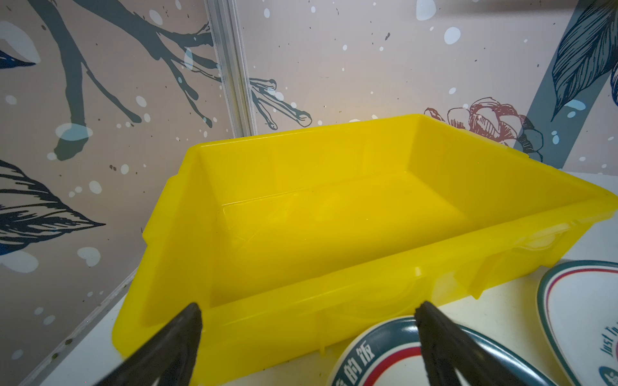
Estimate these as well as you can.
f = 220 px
Quick one: depth of the yellow plastic bin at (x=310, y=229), in m? Answer in JSON.
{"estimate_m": 0.285}
what depth is the lettered plate at (x=563, y=296) at
Report lengths in m. Answer in JSON.
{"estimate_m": 0.199}
In which lateral direction, left or right, does the lettered plate at (x=563, y=296) sit relative to the gripper? Answer in JSON.
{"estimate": "right"}
